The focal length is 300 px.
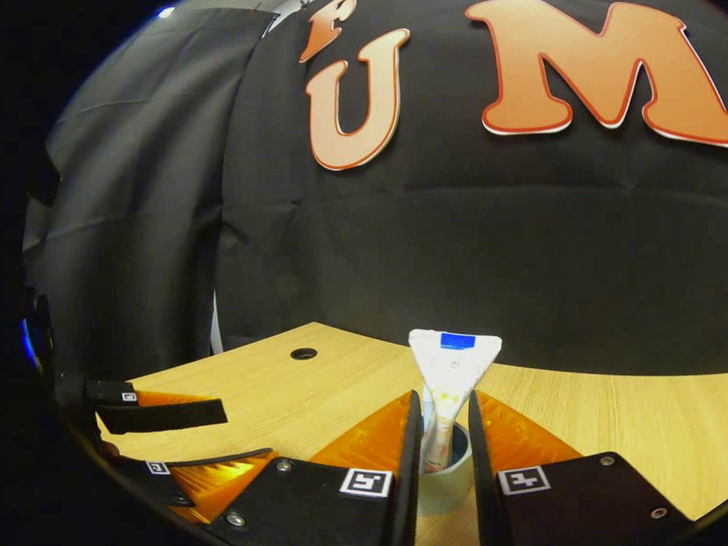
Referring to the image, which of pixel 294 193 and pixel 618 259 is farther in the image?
pixel 294 193

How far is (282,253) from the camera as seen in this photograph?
26.56 inches

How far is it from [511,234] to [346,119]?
382mm

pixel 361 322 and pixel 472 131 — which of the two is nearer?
pixel 472 131

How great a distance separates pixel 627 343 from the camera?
0.797 feet

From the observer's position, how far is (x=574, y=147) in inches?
9.25

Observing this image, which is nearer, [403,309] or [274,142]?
[403,309]

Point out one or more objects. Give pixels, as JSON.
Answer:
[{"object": "cup", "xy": [442, 488]}, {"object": "tube", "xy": [453, 366]}]

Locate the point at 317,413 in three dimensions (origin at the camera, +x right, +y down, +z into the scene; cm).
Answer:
(-7.3, 20.6, 33.7)

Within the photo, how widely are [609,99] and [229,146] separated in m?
0.89

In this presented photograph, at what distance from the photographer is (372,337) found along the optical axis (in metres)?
0.57

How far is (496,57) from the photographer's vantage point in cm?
25.2

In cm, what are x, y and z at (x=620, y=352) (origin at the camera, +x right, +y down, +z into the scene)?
(32.9, 12.6, 25.2)

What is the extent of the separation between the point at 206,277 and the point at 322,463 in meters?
0.77

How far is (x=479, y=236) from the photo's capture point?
0.36m

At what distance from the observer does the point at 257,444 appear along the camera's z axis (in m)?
0.27

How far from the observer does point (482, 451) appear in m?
0.08

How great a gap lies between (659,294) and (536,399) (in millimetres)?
221
